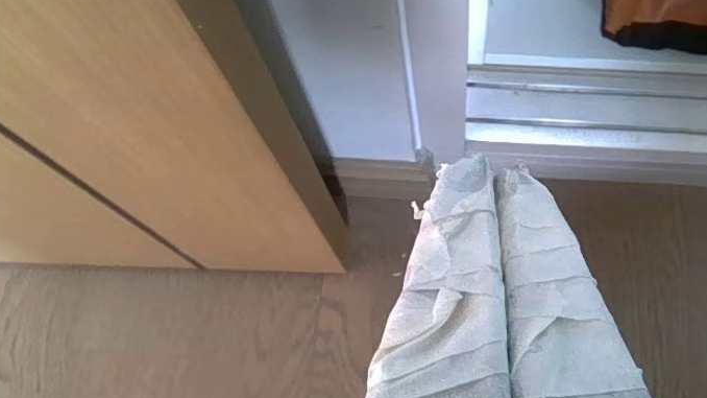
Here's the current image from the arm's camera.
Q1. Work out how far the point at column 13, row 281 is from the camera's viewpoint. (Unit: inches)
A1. Looking through the camera, the point at column 13, row 281 is about 30.0in away.

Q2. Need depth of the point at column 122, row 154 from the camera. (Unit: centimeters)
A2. The point at column 122, row 154 is at a depth of 43.6cm.

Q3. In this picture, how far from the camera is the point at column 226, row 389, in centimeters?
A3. The point at column 226, row 389 has a depth from the camera of 69.5cm.

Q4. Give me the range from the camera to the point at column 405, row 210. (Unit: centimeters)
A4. Looking through the camera, the point at column 405, row 210 is about 74.7cm away.

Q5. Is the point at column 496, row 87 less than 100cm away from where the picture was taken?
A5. Yes

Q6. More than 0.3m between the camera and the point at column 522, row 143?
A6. Yes

